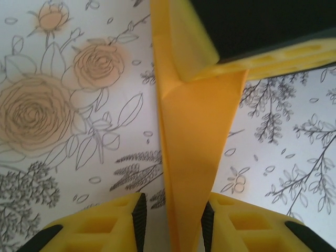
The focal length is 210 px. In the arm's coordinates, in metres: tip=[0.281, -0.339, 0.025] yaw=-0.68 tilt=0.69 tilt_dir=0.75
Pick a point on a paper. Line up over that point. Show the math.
Paper: pixel (194, 136)
Where the gripper would land: (172, 200)
Gap right in the image ≈ 0.011 m
Gap up in the image ≈ 0.031 m
Image right, in the arm's axes = (cos(yaw), sin(yaw)) = (cos(-0.68), sin(-0.68)) = (0.778, -0.629)
Image up, in the arm's axes = (-sin(yaw), cos(yaw)) = (0.629, 0.778)
Move = gap right × image right + gap up × image up = 0.011 × (0.778, -0.629) + 0.031 × (0.629, 0.778) = (0.028, 0.017) m
New position = tip + move = (0.281, -0.339) + (0.028, 0.017) = (0.309, -0.322) m
Length of the move = √(0.028² + 0.017²) = 0.033 m
Lined up before moving (within 0.02 m)? 0.033 ≥ 0.02, so no
